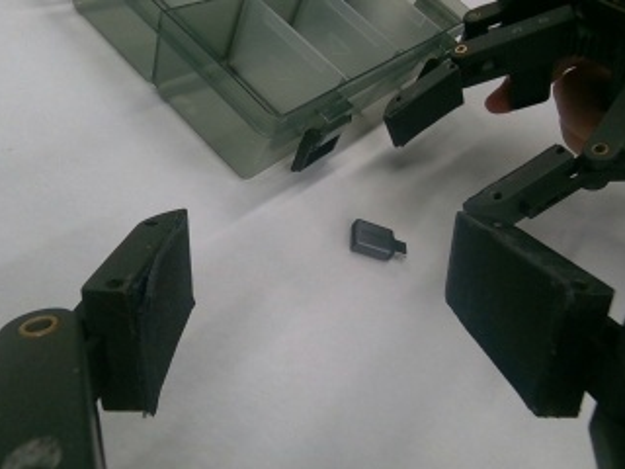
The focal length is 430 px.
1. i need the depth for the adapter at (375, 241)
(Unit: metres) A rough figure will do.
About 0.19 m.
